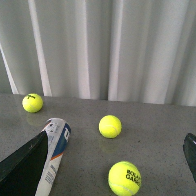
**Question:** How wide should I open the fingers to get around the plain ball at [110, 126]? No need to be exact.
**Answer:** about 7 centimeters

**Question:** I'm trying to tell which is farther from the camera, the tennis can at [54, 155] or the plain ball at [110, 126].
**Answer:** the plain ball

